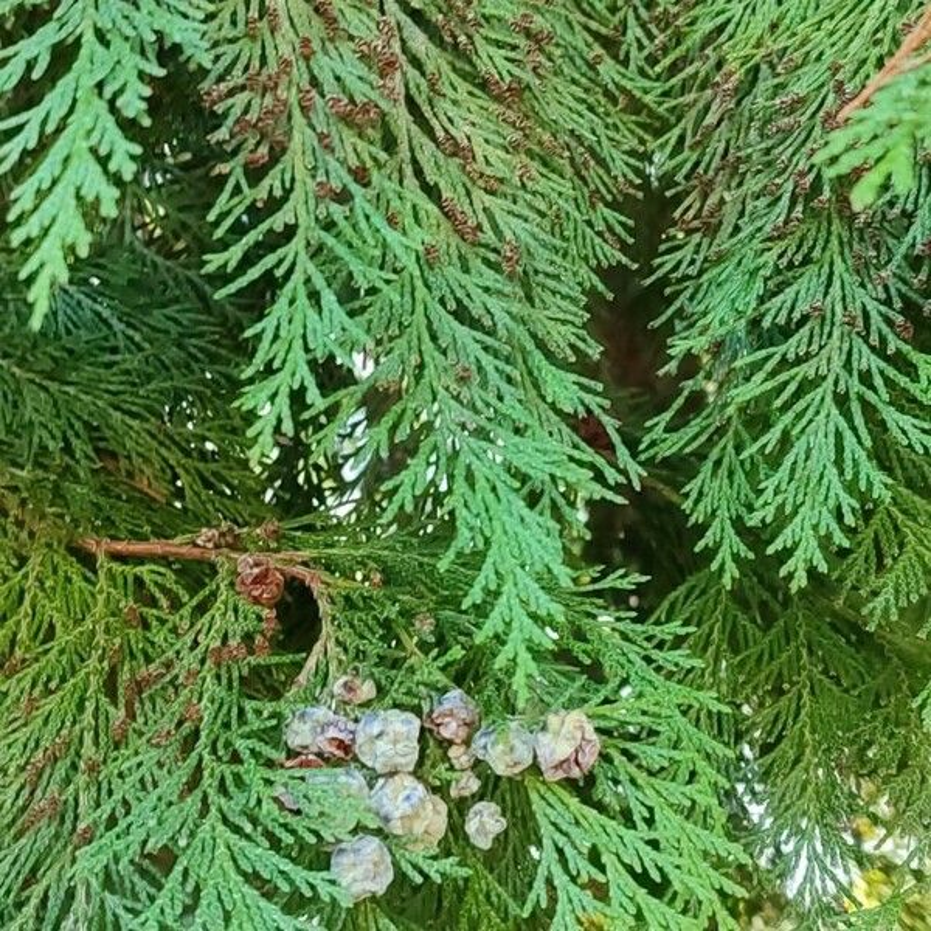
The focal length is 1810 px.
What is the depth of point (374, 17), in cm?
27.6
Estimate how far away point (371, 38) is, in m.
0.273
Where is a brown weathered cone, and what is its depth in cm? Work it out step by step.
Position in the image: (567, 745)
Edge pixels: (556, 781), (577, 711)
Apparent size = √((577 - 556)² + (781 - 711)²) = 73 px
Real size ≈ 1.0 cm
Depth = focal length · real size / apparent size = 1810 · 1.0 / 73 = 24.8 cm
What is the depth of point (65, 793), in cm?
27.2
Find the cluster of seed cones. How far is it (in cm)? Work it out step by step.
Position in the image: (402, 757)
Edge pixels: (287, 764), (598, 742)
Apparent size = √((598 - 287)² + (764 - 742)²) = 312 px
Real size ≈ 4.4 cm
Depth = focal length · real size / apparent size = 1810 · 4.4 / 312 = 25.5 cm
